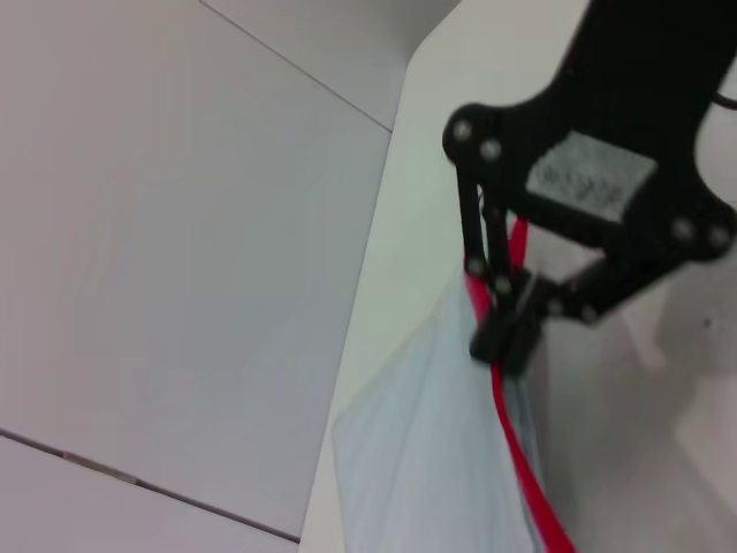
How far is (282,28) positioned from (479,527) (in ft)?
1.29

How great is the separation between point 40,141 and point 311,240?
17.9 cm

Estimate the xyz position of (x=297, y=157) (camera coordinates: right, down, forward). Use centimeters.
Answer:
(-4.5, -8.8, 50.4)

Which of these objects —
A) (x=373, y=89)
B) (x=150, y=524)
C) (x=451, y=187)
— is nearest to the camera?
(x=150, y=524)

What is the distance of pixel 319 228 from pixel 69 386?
20.2 cm

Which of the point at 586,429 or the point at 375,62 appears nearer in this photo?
the point at 586,429

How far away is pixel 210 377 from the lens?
0.41m

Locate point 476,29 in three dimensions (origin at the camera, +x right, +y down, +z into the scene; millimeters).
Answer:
(89, -194, 548)

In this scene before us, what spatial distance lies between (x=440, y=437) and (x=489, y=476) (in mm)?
48

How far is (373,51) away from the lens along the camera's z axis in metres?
0.59

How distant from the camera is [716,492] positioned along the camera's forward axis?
8.42 inches

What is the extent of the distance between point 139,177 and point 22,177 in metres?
0.07

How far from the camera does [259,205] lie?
0.47 meters

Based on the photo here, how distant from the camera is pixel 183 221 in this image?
0.43 m

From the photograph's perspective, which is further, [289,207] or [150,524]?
[289,207]

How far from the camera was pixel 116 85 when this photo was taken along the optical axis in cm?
43.1

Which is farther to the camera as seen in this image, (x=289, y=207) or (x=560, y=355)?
(x=289, y=207)

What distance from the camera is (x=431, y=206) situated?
0.47 meters

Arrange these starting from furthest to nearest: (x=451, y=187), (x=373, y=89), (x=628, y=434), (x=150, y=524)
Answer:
(x=373, y=89) > (x=451, y=187) > (x=150, y=524) > (x=628, y=434)

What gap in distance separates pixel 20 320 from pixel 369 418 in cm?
19.5

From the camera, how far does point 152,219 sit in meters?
0.42

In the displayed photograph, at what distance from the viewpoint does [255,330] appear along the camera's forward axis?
44.0 cm

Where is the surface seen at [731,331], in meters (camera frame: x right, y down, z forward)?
(0.124, 0.017, 0.238)
